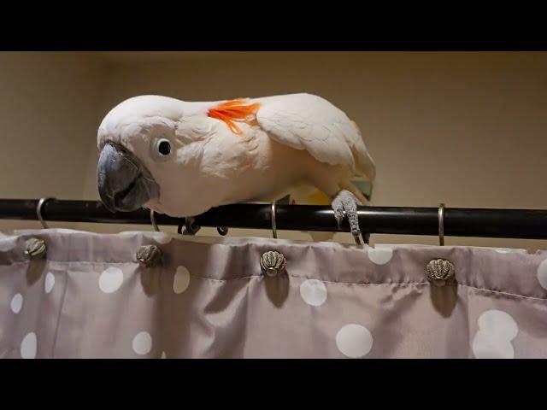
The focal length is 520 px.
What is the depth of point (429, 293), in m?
0.446
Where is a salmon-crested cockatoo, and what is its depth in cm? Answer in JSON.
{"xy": [231, 155], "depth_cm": 49.6}
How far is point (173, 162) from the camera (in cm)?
47.2
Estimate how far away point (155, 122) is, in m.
0.461
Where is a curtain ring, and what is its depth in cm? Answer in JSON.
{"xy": [441, 225], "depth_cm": 45.7}
